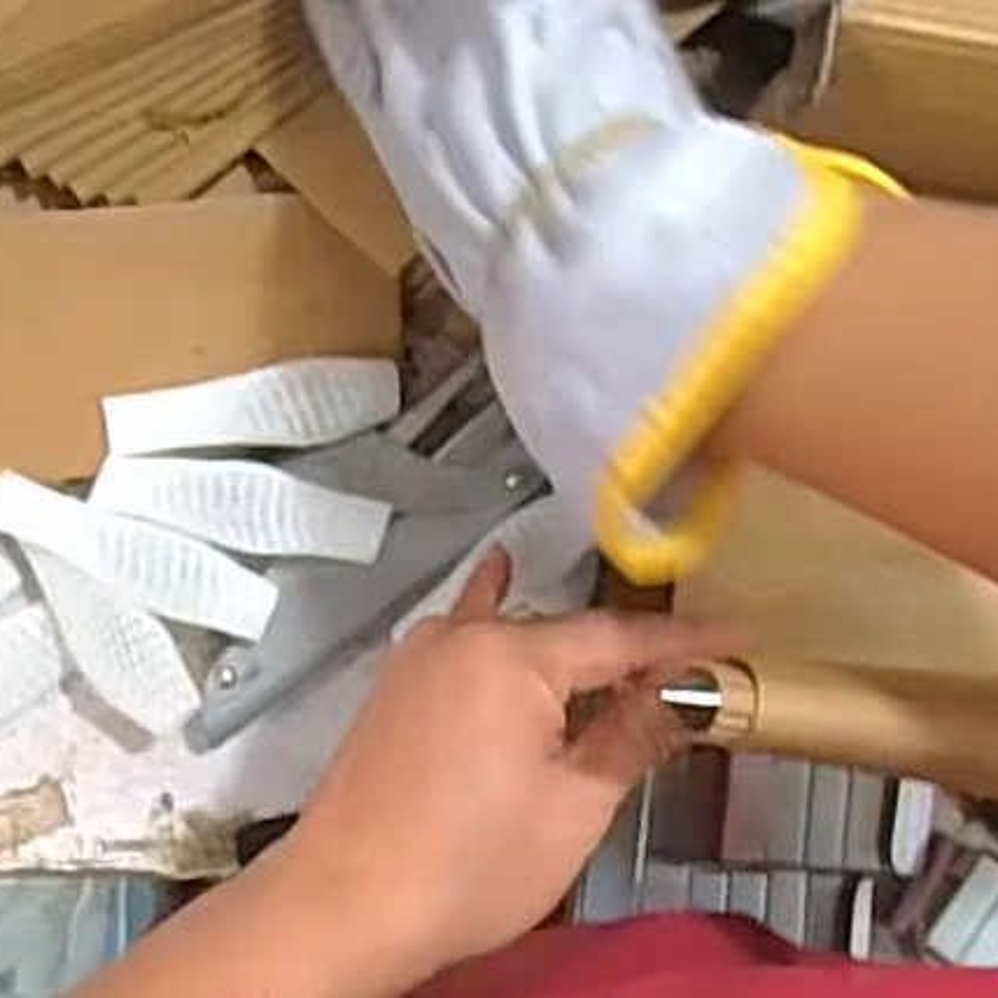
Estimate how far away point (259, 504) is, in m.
0.430
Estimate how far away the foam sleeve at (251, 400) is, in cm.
44.3
